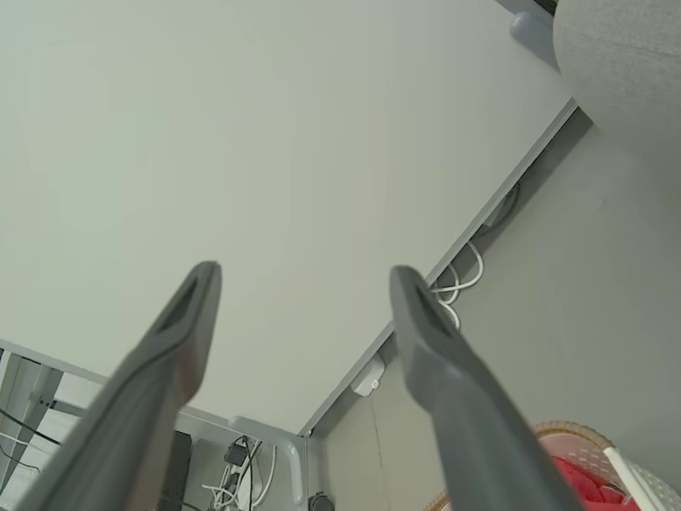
* **depth to pixel (94,419):** 6.4 cm
* **sensor-to-pixel (192,306) distance:** 8.9 cm
* **pixel (594,436) observed depth:** 38.3 cm
* **pixel (507,212) camera distance:** 85.6 cm
